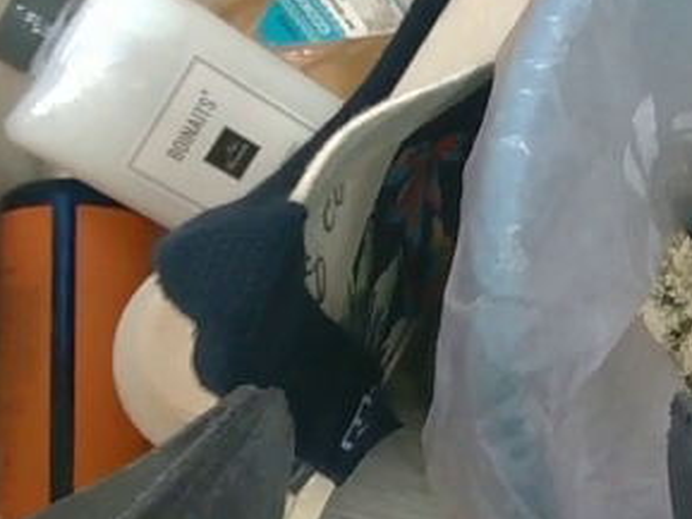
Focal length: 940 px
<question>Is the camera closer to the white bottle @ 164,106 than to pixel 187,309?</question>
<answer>No.</answer>
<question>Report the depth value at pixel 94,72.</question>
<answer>334 mm.</answer>
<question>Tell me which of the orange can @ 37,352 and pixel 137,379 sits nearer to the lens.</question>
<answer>Pixel 137,379.</answer>
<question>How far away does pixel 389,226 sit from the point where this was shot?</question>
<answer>290 mm.</answer>
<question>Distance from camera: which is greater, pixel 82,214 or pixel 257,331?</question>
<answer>Pixel 82,214.</answer>
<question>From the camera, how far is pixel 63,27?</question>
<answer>336 mm.</answer>
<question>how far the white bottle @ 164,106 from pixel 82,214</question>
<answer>58 mm.</answer>
